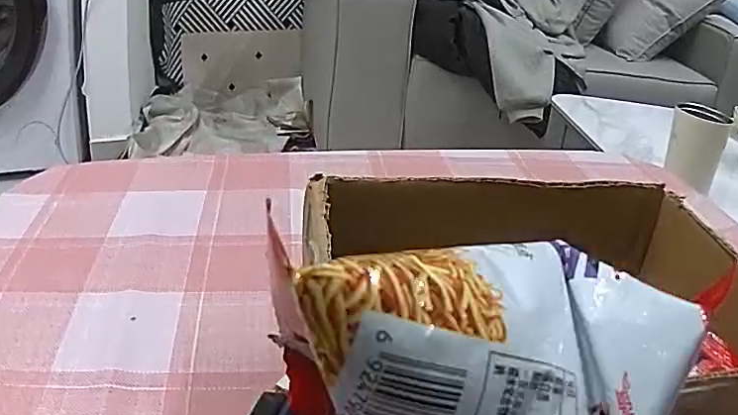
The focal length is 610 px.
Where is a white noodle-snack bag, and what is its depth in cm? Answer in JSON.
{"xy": [502, 387], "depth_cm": 8.3}
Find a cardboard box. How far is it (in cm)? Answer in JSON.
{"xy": [640, 231], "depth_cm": 33.5}
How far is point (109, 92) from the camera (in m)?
1.426
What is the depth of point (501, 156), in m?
0.643
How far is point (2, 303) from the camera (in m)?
0.334
